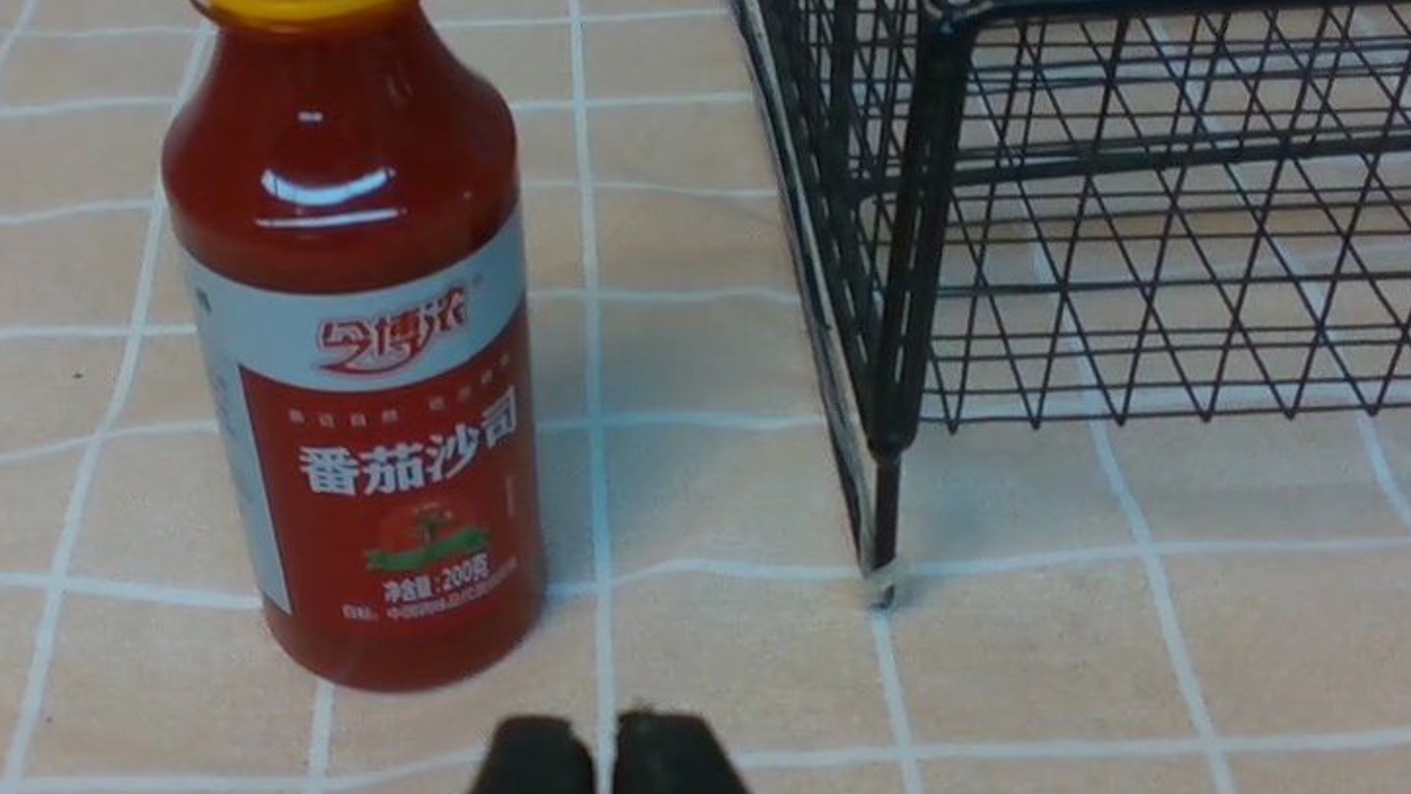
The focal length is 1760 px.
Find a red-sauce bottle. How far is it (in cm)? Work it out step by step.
Position in the image: (344, 180)
Edges: (165, 198), (516, 166)
Apparent size = √((516 − 165)² + (198 − 166)²) = 352 px
Actual size ≈ 4.9 cm
Distance from the camera = focal length × actual size / apparent size = 1760 × 4.9 / 352 = 24.5 cm
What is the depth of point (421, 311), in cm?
24.8
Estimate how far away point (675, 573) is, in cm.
32.2
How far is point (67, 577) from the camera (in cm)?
32.3
